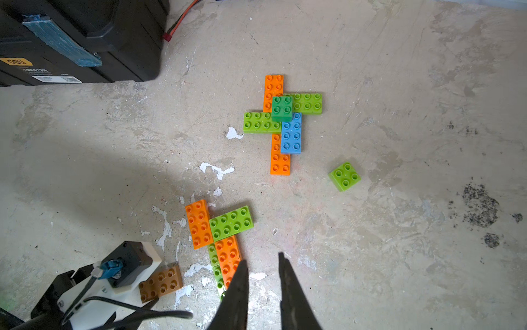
Question: How wide does the hand have to open to take the loose lime square at 344,176? Tell me briefly.
Answer: That'd be about 3.7 cm.

Question: How much is the distance from the loose lime square at 344,176 to the white sticker at 54,78? Tell me briefly.
Answer: Approximately 56.8 cm.

Question: What depth does the camera see the loose lime square at 344,176 at? Tell me briefly.
Answer: Looks like 27.6 cm.

